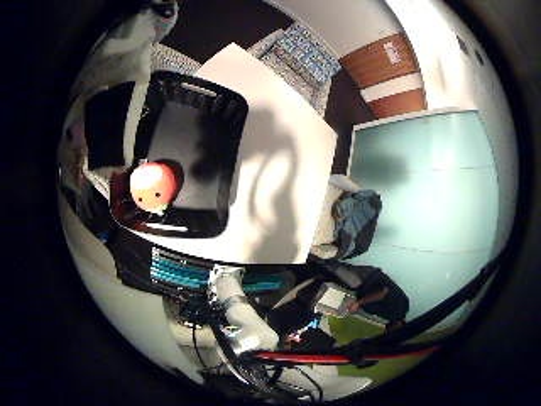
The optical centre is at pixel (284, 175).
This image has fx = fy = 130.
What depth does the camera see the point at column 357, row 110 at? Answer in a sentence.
The picture puts the point at column 357, row 110 at a depth of 128.0 inches.
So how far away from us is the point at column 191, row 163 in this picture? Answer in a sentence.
The point at column 191, row 163 sits 12.7 inches from the camera.
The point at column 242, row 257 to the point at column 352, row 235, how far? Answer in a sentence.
Going straight from the point at column 242, row 257 to the point at column 352, row 235 covers 50.8 inches.
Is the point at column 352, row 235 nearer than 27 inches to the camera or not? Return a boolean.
false
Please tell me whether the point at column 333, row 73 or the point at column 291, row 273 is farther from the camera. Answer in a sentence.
Of the point at column 333, row 73 and the point at column 291, row 273, the more distant from the viewpoint is the point at column 291, row 273.
